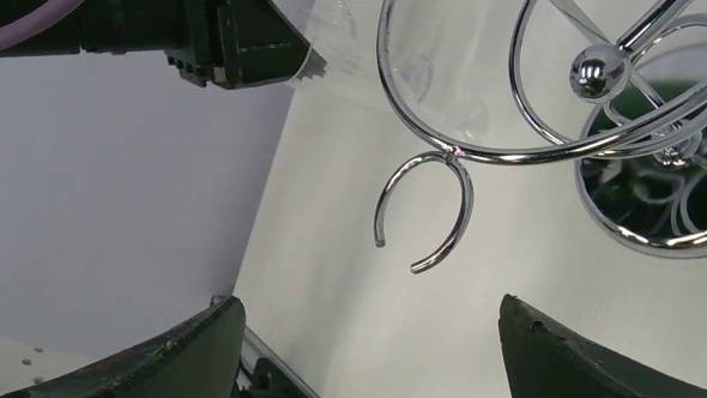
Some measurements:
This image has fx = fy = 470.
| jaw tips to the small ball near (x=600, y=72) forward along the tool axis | 0.8 inches |
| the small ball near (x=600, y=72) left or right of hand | Right |
